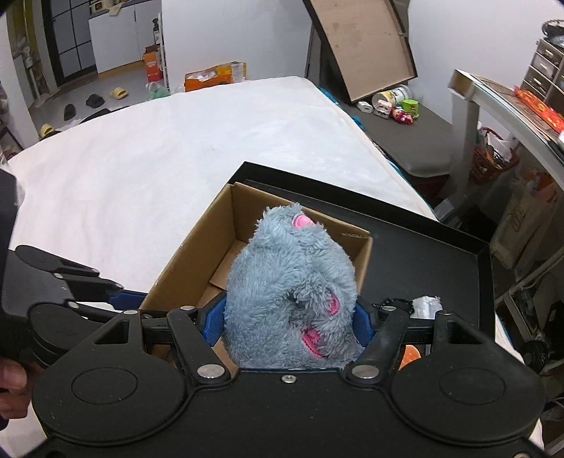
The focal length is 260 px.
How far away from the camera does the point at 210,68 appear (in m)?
1.222

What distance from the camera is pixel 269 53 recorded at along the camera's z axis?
53.65 inches

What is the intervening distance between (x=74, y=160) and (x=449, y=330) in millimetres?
679

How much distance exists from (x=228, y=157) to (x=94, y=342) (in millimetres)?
427

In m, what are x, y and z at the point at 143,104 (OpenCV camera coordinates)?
(-0.399, -0.349, 0.575)

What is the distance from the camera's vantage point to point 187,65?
123.8cm

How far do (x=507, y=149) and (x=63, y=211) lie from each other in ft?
3.465

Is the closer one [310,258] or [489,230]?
[310,258]

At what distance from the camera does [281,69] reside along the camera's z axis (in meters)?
1.484

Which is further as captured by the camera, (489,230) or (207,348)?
(489,230)

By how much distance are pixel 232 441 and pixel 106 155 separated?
0.592 metres

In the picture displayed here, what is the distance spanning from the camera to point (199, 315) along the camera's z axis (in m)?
0.098

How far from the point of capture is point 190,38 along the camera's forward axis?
1.119 metres

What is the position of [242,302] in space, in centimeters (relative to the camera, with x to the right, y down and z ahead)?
(-2.0, 3.0, 10.6)

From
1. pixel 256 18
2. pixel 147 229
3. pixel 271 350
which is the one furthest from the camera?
pixel 256 18

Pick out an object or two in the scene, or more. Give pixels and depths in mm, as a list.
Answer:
- grey plush toy [293, 292]: 102 mm
- white wad [427, 305]: 261 mm
- tray [423, 254]: 352 mm

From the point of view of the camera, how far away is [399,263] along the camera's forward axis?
1.116 feet

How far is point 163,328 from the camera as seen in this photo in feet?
0.268
